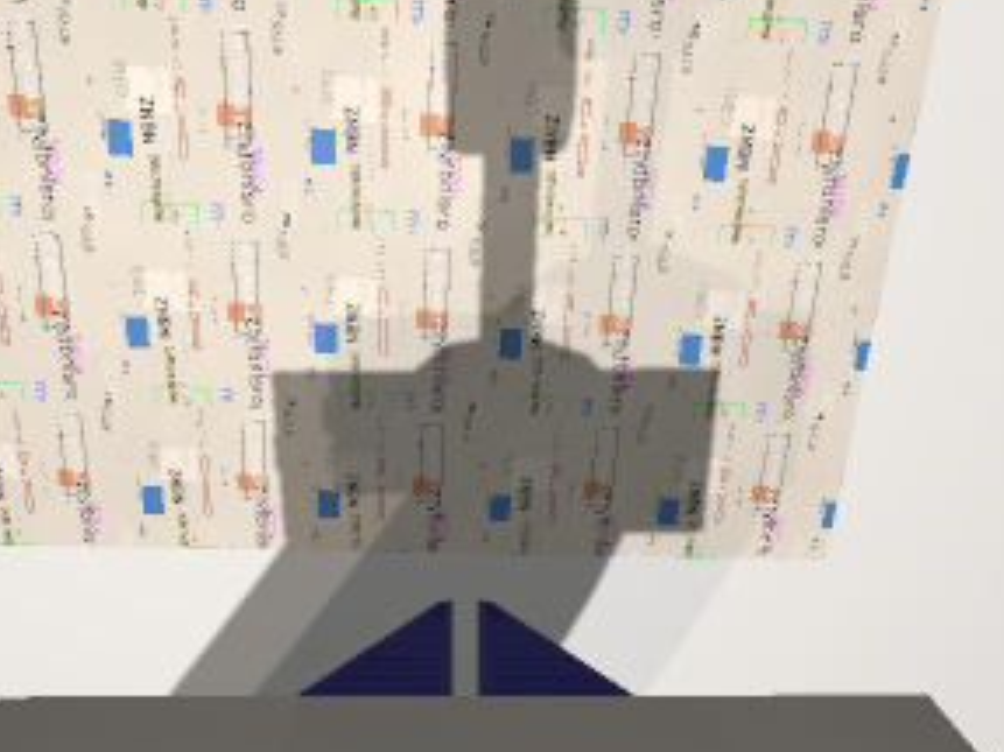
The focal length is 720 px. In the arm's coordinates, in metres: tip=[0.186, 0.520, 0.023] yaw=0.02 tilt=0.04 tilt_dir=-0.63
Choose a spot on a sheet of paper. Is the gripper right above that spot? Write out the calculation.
Sheet of paper: at (407, 197)
Where the gripper would land: (456, 428)
Error right in the image ~ -0.014 m
Error up in the image ~ 0.077 m
Image right, in the arm's axes = (cos(yaw), sin(yaw)) = (cos(0.02), sin(0.02)) = (1.000, 0.020)
Image up, in the arm's axes = (-sin(yaw), cos(yaw)) = (-0.020, 1.000)
Move = error right * image right + error up * image up = -0.014 * (1.000, 0.020) + 0.077 * (-0.020, 1.000) = (-0.016, 0.077) m
Target = tip + move = (0.186, 0.520) + (-0.016, 0.077) = (0.170, 0.597) m
Length of the move = sqrt((-0.016)**2 + 0.077**2) = 0.079 m
Lined up (within 0.02 m)? 0.079 >= 0.02, so no
